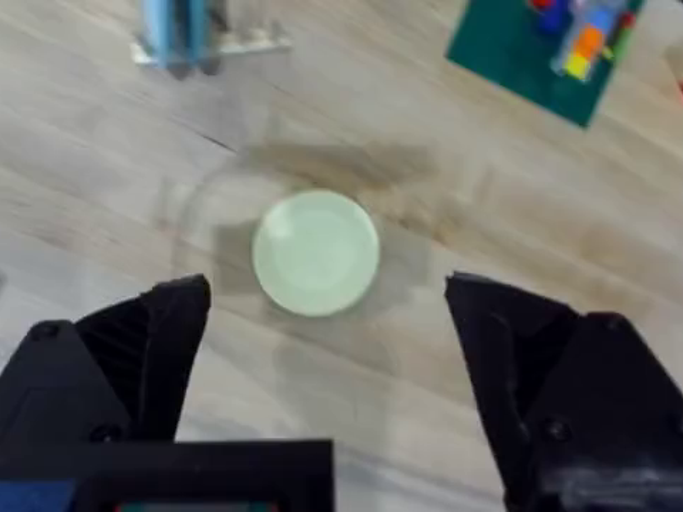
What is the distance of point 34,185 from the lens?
42.0cm

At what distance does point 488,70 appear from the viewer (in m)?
0.483

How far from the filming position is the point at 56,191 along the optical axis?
424 mm

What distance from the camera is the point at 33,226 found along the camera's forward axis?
42.3 cm

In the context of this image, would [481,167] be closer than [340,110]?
No

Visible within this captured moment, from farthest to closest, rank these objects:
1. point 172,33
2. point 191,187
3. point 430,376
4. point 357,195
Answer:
point 430,376, point 357,195, point 191,187, point 172,33

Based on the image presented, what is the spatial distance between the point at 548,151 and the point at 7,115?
18.85 inches

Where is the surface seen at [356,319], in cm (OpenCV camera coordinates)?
(1.4, 5.9, 48.9)

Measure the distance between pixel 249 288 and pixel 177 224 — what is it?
0.278 ft

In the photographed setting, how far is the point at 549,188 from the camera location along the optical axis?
1.679ft

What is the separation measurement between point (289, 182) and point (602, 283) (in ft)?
1.090

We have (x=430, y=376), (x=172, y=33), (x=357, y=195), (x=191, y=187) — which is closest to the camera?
(x=172, y=33)

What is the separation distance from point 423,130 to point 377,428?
287mm

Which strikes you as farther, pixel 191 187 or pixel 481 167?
pixel 481 167

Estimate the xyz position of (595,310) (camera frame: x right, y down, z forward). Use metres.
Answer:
(0.258, 0.056, 0.539)

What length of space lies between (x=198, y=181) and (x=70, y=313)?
0.516ft

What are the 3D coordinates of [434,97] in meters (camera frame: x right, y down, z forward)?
(0.085, -0.146, 0.478)

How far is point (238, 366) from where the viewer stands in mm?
472

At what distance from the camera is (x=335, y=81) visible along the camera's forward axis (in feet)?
1.502

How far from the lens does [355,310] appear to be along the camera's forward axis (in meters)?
0.488

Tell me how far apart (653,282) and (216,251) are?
1.451 ft

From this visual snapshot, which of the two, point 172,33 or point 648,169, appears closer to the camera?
point 172,33

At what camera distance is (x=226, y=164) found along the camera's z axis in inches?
17.64
